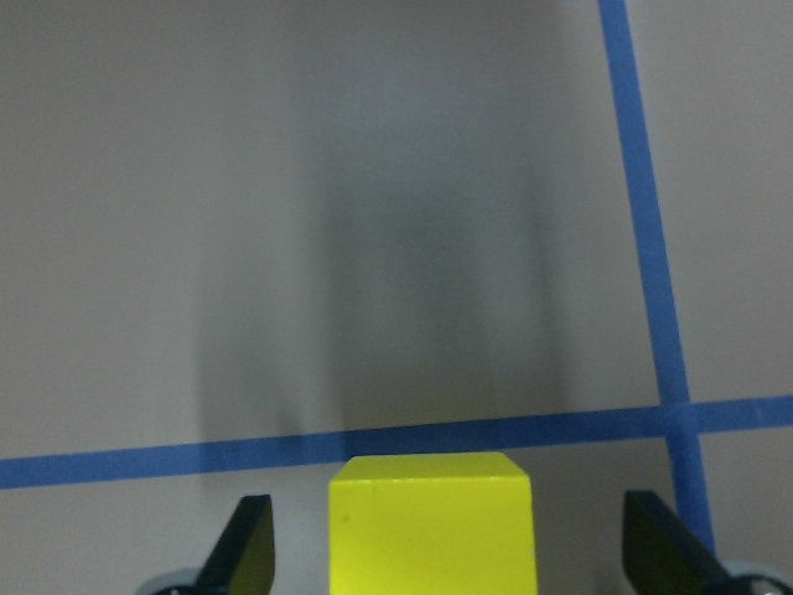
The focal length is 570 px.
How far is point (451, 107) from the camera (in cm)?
21.0
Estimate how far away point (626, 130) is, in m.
0.205
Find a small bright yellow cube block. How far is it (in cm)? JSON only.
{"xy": [423, 523], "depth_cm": 14.1}
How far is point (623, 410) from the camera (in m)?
0.190
